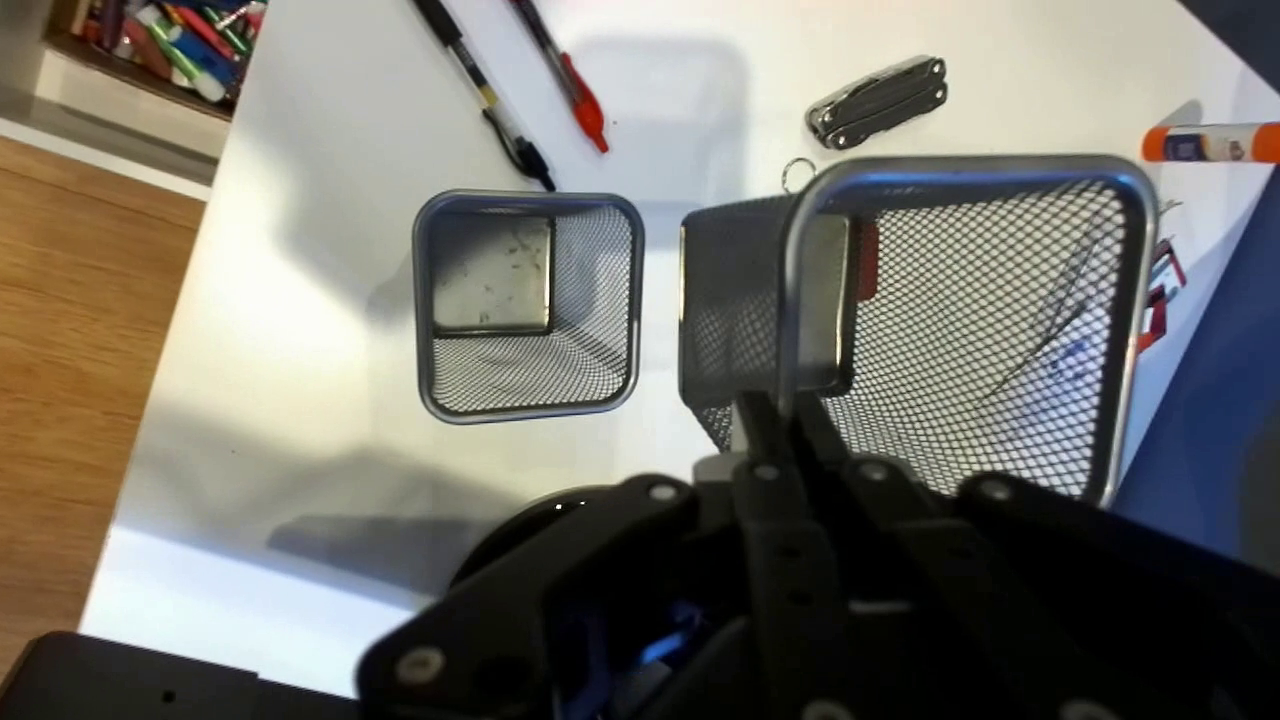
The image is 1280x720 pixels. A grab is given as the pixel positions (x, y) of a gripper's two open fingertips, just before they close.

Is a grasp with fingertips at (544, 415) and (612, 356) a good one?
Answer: No

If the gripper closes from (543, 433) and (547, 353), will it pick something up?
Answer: Yes

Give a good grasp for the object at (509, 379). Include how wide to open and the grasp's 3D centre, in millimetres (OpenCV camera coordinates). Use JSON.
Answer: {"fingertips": [[551, 276], [554, 153]], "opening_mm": 65, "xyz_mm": [-49, -79, 390]}

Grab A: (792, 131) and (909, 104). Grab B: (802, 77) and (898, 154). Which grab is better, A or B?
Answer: B

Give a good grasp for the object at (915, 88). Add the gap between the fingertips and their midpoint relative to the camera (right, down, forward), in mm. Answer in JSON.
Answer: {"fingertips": [[863, 59], [881, 145]], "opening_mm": 56, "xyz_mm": [145, -167, 470]}

